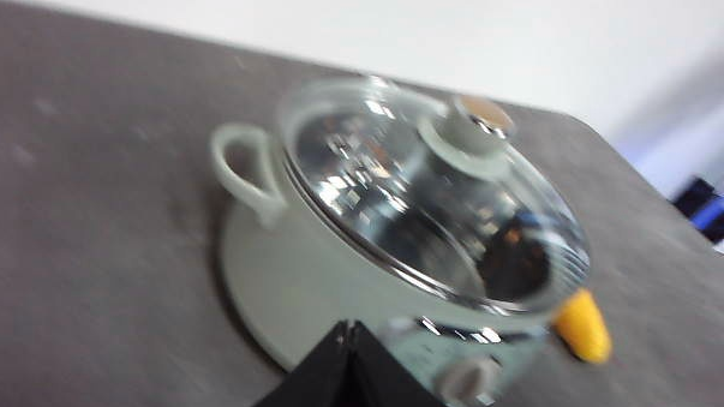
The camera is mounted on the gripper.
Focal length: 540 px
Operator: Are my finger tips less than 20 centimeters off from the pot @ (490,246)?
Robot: No
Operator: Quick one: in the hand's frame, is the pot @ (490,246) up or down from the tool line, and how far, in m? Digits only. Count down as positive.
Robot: 0.104
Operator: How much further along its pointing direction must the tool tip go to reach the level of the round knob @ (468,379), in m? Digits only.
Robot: 0.156
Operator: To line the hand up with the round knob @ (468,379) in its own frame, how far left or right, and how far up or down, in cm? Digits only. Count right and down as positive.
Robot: 7.1, 12.4
